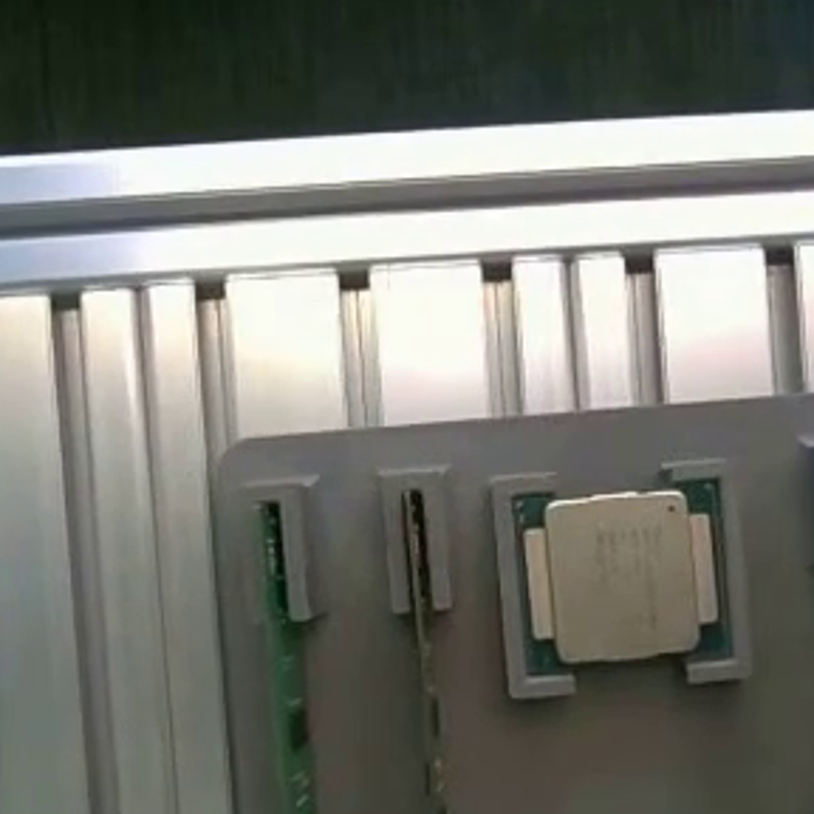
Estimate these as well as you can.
The square silver processor near [620, 549] is approximately 39 millimetres in width.
The distance from the camera to the square silver processor near [620, 549] is 291 millimetres.
